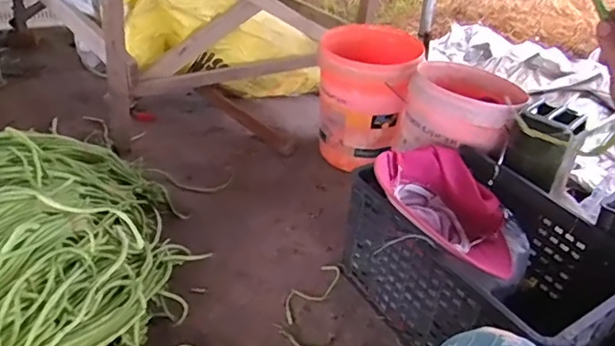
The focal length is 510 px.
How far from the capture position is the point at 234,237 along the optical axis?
130.8cm

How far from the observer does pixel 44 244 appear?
83.8 centimetres

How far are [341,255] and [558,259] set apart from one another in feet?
1.550

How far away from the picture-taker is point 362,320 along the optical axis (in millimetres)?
1096

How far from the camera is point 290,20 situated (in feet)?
5.823

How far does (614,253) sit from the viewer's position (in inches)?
39.35

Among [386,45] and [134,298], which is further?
[386,45]

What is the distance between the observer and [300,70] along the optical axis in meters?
2.016

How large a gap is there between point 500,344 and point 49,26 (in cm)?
240.8

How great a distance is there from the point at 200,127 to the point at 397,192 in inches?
32.60

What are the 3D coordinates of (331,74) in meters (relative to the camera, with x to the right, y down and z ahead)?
(0.072, -0.292, 1.507)

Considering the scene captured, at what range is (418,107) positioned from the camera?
4.417ft

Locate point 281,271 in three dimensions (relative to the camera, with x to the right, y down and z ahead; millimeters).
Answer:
(-58, 227, 1213)

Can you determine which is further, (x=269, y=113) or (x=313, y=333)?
(x=269, y=113)

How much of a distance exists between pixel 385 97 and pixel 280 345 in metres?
0.763

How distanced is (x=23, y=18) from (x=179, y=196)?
1.418m

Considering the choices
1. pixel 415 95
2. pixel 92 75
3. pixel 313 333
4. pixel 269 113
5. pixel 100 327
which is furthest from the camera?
pixel 92 75

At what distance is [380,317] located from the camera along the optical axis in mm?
1102

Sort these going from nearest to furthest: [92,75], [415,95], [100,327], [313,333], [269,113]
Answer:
[100,327] < [313,333] < [415,95] < [269,113] < [92,75]

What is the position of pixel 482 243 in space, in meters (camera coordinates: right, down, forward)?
(0.369, 0.147, 1.074)

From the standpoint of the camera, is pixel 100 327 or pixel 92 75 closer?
pixel 100 327

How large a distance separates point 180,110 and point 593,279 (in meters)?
1.459

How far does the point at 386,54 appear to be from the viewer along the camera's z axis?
1625 mm
